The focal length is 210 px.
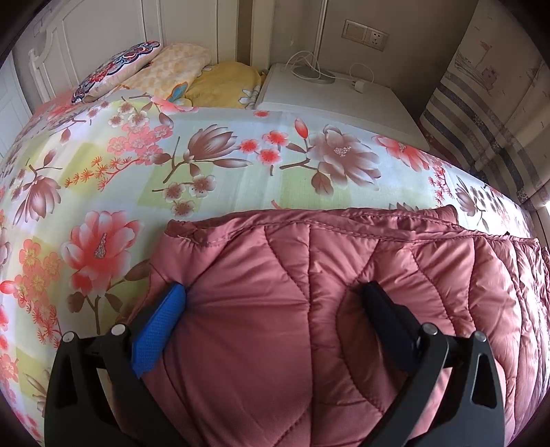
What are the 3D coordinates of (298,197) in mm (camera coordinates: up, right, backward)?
(21, 18, -156)

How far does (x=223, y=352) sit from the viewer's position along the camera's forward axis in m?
0.088

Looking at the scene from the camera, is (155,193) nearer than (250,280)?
No

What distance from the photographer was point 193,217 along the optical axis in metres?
0.142

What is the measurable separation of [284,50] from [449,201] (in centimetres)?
76.4

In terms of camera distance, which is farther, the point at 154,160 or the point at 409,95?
the point at 409,95

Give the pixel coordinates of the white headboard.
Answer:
(102,31)

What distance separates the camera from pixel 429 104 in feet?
1.591

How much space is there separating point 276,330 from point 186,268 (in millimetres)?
59

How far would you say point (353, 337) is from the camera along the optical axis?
9.0 cm

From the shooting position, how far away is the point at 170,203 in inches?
5.73

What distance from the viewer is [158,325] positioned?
7.5cm

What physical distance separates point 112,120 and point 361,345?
0.954ft

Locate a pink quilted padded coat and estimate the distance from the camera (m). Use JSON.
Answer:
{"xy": [343, 292], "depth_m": 0.105}

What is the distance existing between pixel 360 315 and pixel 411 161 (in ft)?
0.621

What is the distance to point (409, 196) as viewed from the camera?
170mm

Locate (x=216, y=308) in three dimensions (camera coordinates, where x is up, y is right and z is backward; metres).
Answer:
(-0.042, -0.029, -0.101)

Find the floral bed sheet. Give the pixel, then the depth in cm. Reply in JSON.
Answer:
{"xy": [171, 165], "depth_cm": 16.3}

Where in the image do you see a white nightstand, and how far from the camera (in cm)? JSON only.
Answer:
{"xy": [337, 102], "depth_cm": 50.9}

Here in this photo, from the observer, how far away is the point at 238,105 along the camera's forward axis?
19.07 inches

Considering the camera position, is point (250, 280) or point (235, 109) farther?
point (235, 109)
